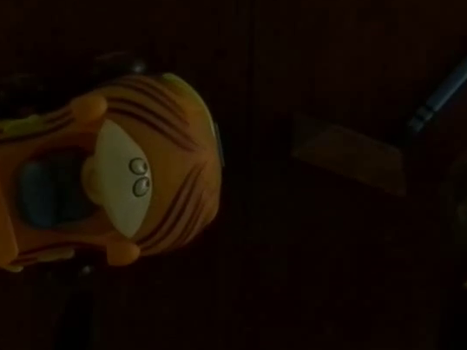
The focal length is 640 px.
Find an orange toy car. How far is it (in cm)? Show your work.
Location: (88, 176)
Edge pixels: (70, 101), (111, 264)
Apparent size = √((111 − 70)² + (264 − 101)²) = 168 px
Real size ≈ 6.9 cm
Distance = focal length × real size / apparent size = 640 × 6.9 / 168 = 26.3 cm
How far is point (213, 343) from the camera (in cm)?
34.9
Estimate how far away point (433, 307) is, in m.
0.358
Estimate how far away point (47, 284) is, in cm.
32.9
